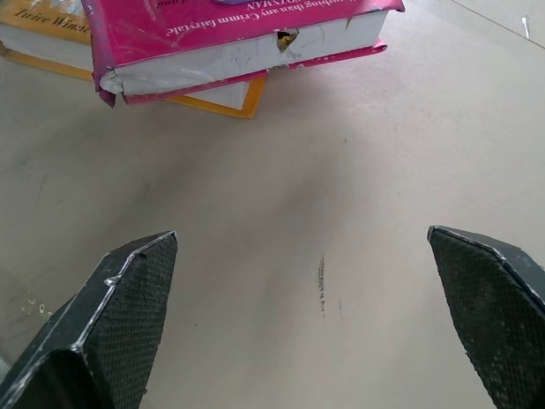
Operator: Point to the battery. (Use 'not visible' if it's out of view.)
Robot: not visible
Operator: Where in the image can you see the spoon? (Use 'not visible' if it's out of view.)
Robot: not visible
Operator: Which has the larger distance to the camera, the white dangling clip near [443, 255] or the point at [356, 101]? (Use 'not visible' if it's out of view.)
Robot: not visible
